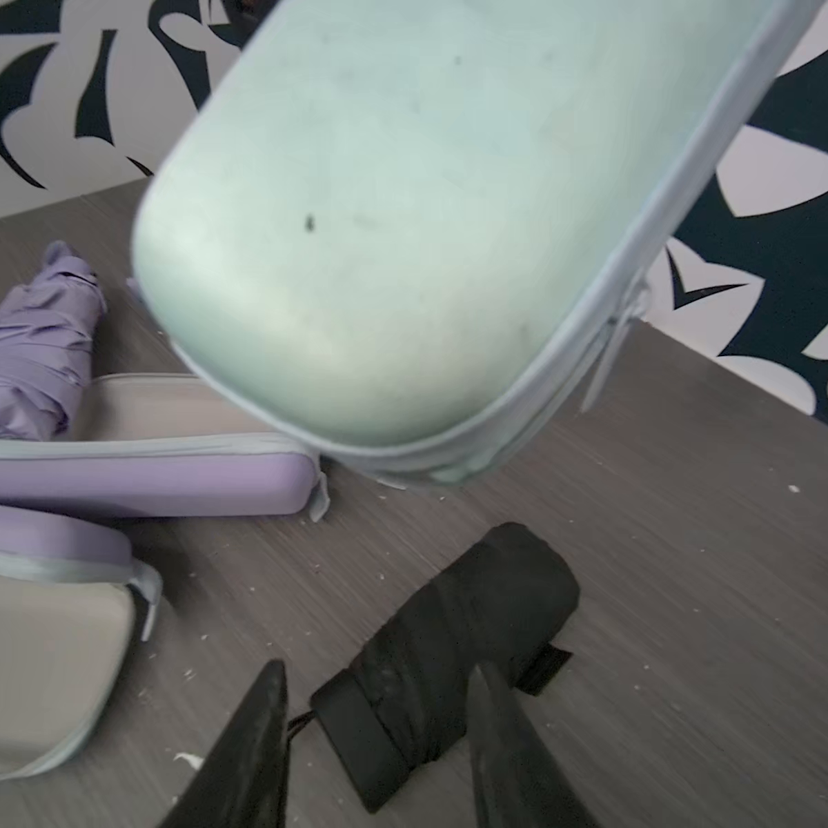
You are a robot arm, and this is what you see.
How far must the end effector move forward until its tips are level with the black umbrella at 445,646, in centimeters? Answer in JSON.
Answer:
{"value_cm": 9.9}
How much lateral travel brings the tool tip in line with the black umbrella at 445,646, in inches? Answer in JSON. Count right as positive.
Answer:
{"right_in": 0.9}
